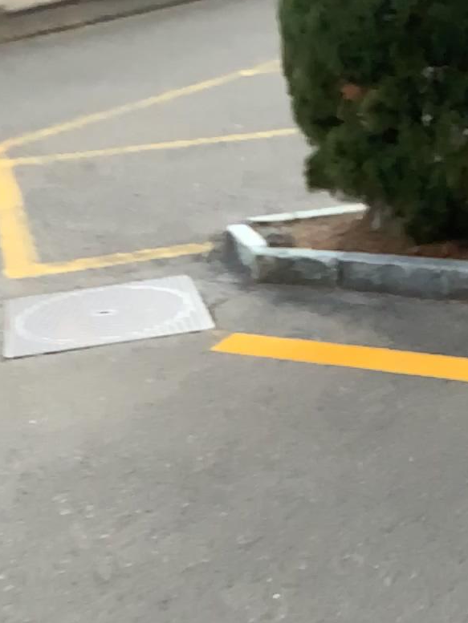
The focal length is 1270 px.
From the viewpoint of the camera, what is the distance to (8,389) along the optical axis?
3.88 m

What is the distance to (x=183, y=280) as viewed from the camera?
4.71 meters

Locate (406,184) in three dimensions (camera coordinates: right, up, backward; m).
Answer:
(0.59, 0.43, -4.37)

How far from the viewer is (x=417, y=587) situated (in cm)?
259

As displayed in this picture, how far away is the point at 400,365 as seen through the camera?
145 inches

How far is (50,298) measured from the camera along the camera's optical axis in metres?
4.64

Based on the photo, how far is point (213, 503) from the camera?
3038 millimetres

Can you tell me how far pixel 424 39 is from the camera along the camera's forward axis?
422 cm

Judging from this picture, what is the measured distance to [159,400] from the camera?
3.65 meters

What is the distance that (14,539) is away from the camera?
2976 mm

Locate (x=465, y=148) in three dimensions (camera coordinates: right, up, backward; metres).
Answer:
(0.78, 0.55, -4.31)
